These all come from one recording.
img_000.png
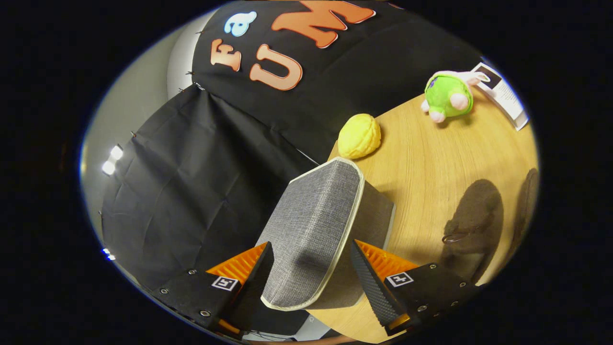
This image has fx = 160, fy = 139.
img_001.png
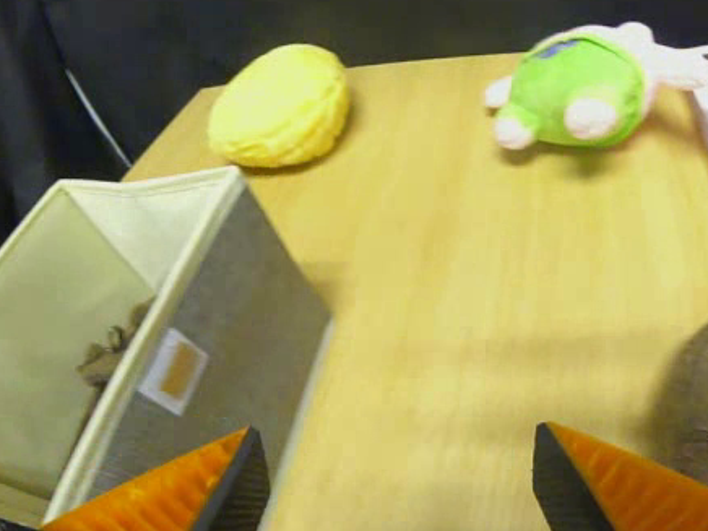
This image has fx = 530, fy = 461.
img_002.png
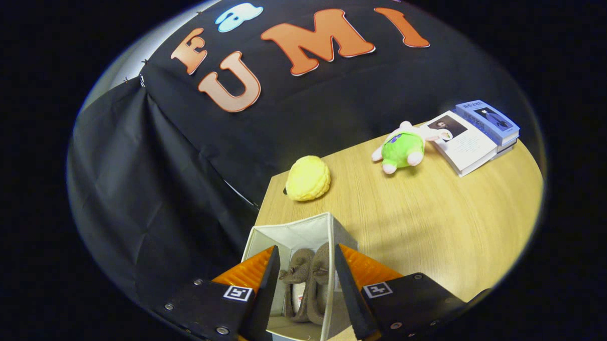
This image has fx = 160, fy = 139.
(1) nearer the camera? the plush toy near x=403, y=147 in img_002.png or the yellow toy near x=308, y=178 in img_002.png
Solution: the plush toy
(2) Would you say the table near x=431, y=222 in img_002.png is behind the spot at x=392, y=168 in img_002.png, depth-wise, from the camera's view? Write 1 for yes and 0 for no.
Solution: 0
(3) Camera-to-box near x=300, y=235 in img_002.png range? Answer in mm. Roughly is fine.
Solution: 304 mm
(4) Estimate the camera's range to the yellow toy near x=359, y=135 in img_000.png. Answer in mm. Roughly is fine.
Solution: 421 mm
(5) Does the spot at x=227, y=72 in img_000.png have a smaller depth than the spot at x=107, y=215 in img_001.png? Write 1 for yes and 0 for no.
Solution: 0
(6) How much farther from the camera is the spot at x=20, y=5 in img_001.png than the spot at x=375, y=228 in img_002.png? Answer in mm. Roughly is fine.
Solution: 402 mm
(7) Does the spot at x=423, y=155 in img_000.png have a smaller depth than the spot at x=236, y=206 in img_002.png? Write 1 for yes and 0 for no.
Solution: 1
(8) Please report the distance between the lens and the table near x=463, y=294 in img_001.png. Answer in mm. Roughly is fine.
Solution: 403 mm
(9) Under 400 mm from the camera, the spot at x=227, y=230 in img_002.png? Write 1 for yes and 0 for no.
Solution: 0
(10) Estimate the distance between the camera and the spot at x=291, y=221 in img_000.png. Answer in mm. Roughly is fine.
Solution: 221 mm
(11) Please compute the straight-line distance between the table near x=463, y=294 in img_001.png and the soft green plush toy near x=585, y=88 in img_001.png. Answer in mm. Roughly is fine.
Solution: 215 mm
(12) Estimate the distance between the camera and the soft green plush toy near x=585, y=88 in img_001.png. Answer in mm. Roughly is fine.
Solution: 377 mm
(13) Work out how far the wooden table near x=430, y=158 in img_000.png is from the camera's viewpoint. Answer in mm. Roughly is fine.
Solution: 260 mm
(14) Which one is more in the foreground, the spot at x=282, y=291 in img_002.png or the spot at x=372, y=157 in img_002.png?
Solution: the spot at x=282, y=291 in img_002.png
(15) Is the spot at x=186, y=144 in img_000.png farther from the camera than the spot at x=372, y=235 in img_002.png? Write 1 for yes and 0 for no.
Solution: 1
